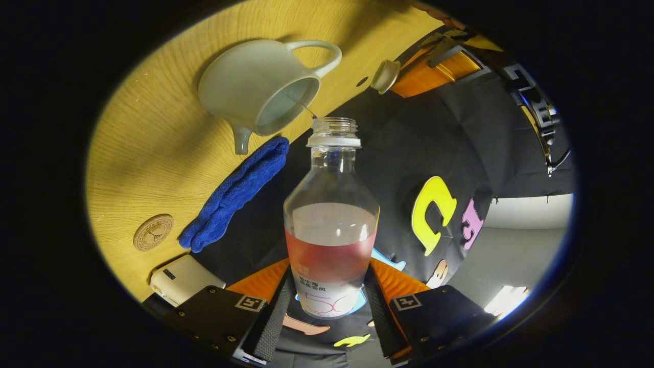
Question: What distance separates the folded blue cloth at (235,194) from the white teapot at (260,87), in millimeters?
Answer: My estimate is 271 mm.

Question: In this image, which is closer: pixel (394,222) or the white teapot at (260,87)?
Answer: The white teapot at (260,87), I think.

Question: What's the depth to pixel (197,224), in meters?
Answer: 0.232 m or so.

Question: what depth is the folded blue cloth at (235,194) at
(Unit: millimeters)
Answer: Maybe 282 mm.

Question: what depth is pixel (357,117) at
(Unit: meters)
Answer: Somewhere near 0.544 m.

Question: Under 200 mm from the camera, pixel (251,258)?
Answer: no

